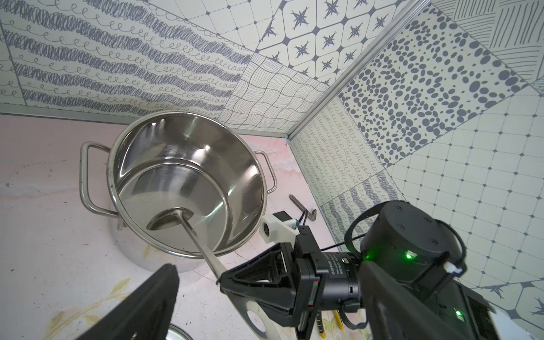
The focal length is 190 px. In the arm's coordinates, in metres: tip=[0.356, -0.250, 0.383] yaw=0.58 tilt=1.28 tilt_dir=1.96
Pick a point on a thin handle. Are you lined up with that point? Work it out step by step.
Thin handle: pixel (95, 209)
Going straight down, the gripper lands at: (152, 331)
Gap right in the picture ~ -0.122 m
Gap up in the picture ~ 0.087 m
Picture right, in the arm's axes = (cos(yaw), sin(yaw)) = (cos(0.58), sin(0.58)) = (0.836, 0.548)
Picture up, in the arm's axes = (-sin(yaw), cos(yaw)) = (-0.548, 0.836)
Move = gap right * picture right + gap up * picture up = -0.122 * (0.836, 0.548) + 0.087 * (-0.548, 0.836) = (-0.150, 0.006) m
Target = tip + move = (0.356, -0.250) + (-0.150, 0.006) = (0.206, -0.244) m
Distance to move = sqrt((-0.150)**2 + 0.006**2) = 0.150 m
Lined up (within 0.02 m)? 0.150 >= 0.02, so no
